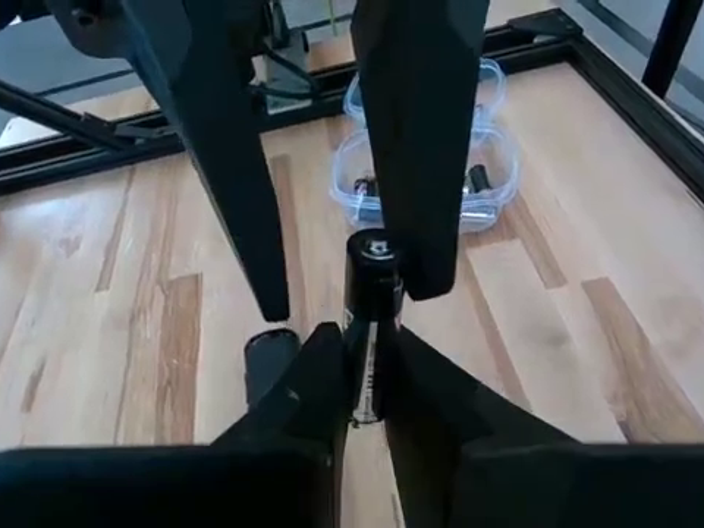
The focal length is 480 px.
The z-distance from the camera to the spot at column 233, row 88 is eight centimetres.
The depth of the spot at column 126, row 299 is forty centimetres.
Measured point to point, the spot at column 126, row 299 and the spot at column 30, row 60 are two hundred ninety-one centimetres apart.
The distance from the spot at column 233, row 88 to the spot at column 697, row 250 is thirty-eight centimetres.
